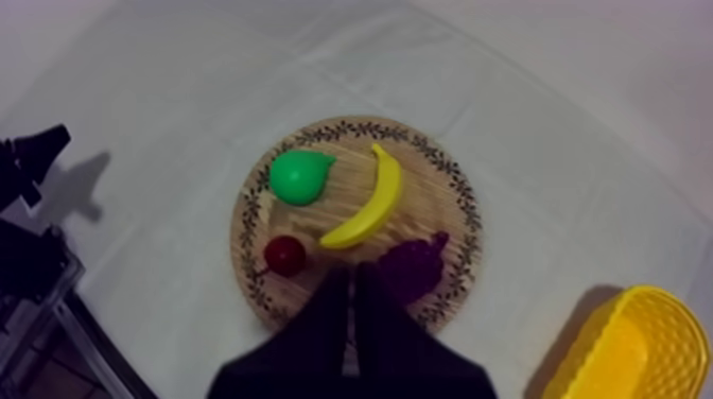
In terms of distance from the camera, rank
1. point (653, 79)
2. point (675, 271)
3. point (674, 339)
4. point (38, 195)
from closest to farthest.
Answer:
point (38, 195) → point (674, 339) → point (653, 79) → point (675, 271)

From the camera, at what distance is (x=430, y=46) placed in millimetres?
596

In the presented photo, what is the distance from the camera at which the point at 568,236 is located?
0.500 m

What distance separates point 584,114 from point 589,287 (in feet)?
0.865

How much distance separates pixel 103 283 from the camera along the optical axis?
1.545 feet

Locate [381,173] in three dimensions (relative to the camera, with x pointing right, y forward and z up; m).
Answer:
(0.015, 0.493, 0.033)

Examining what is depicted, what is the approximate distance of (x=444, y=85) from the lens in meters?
0.572

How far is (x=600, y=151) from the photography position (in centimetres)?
54.2

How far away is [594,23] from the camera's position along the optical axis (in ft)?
1.492

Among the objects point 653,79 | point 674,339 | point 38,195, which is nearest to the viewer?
point 38,195

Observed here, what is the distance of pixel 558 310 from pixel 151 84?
680mm

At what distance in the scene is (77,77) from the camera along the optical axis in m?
0.588

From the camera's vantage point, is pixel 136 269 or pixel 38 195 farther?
pixel 136 269

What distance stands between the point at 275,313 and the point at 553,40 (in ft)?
1.716

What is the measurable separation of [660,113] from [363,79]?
43.8 cm

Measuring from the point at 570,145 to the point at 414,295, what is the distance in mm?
321

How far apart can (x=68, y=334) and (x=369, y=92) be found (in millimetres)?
556

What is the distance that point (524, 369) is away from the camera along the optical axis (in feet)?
1.455

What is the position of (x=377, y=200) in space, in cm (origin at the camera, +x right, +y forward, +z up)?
(1.0, 47.7, 0.1)

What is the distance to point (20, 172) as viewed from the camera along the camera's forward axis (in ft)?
1.089

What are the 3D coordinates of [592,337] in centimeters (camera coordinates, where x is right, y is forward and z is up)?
(23.7, 37.4, -14.5)

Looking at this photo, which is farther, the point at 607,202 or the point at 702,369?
the point at 607,202

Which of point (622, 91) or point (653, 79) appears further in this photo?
point (622, 91)
